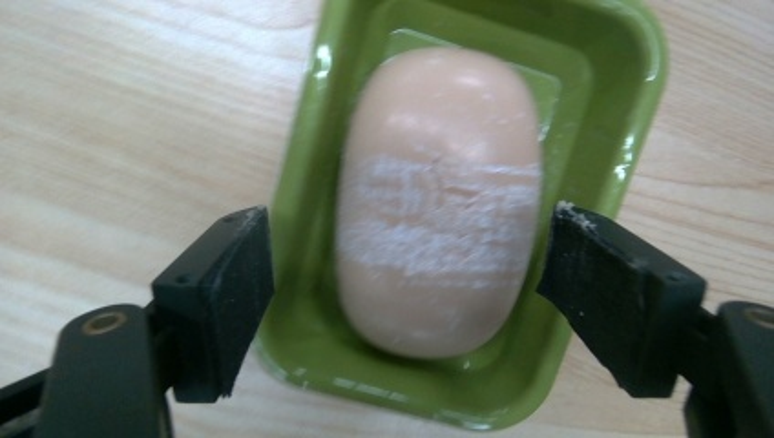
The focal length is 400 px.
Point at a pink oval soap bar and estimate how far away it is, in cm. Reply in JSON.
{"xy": [439, 196], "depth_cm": 10.2}
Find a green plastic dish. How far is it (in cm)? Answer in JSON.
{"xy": [639, 110], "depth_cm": 10.9}
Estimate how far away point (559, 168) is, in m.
0.131
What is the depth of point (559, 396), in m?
0.154
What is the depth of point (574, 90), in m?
0.129
